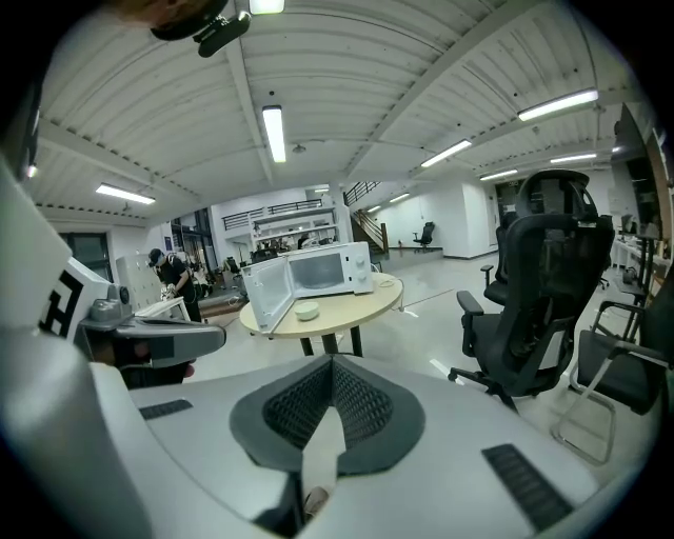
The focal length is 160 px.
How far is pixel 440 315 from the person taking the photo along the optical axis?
1.781 meters

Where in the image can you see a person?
[170, 277]

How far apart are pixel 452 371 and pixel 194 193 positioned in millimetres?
5300

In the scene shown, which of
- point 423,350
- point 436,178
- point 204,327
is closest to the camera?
point 204,327

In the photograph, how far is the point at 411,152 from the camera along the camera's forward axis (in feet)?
9.624

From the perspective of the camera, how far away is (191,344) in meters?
0.119

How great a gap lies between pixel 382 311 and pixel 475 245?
18.548ft

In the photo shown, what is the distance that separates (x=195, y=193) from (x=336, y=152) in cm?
343.2

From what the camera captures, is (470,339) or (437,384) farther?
(470,339)

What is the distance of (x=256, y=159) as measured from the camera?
248.8 centimetres

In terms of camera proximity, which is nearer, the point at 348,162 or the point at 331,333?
the point at 331,333

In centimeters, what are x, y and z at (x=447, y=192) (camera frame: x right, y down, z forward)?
(365.1, -267.5, 407.1)

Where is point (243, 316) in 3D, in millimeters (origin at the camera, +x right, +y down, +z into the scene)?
(-481, 220, 783)

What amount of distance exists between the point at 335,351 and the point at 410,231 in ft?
19.102

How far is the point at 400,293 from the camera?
0.750m

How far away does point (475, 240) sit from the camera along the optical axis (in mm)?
3994

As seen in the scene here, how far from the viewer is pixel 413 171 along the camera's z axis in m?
4.005

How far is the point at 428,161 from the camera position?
8.748 feet
